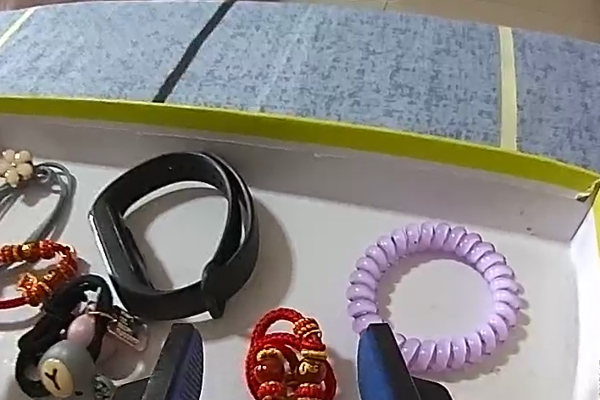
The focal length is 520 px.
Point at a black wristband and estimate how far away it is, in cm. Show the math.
Location: (230, 266)
Endpoints: (108, 265), (253, 213)
Span in the image = √((253 - 108)² + (265 - 213)²) = 154 px
Real span ≈ 4.8 cm
Depth = focal length × real span / span in the image = 520 × 4.8 / 154 = 16.2 cm
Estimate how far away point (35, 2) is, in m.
0.633
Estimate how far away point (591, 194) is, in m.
0.144
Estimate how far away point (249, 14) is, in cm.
27.5
